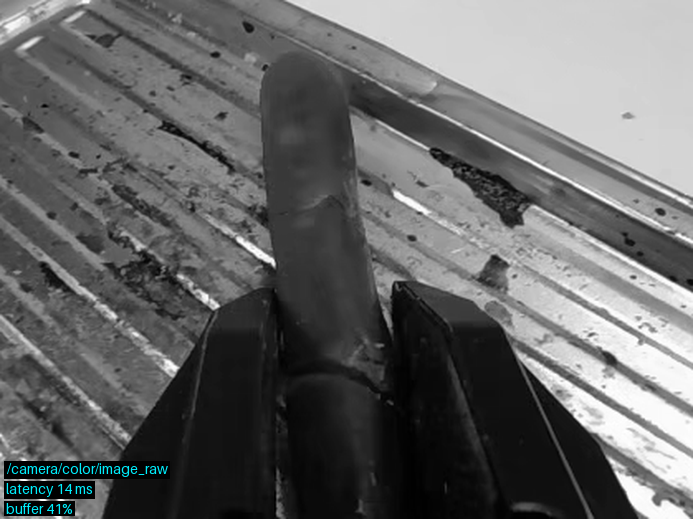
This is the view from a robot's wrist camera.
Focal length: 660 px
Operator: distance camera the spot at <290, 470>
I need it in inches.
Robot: It's 3.4 in away.
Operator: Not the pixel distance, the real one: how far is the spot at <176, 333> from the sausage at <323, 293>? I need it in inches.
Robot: Straight line: 1.3 in.
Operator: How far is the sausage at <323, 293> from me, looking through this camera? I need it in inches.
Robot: Looks like 3.7 in.
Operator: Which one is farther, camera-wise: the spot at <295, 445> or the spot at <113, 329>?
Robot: The more distant is the spot at <113, 329>.
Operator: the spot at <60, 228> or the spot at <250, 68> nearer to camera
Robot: The spot at <60, 228>, by the look of it.
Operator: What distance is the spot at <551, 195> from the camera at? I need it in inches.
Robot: It's about 5.0 in away.
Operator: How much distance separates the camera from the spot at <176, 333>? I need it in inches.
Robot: Somewhere near 4.4 in.
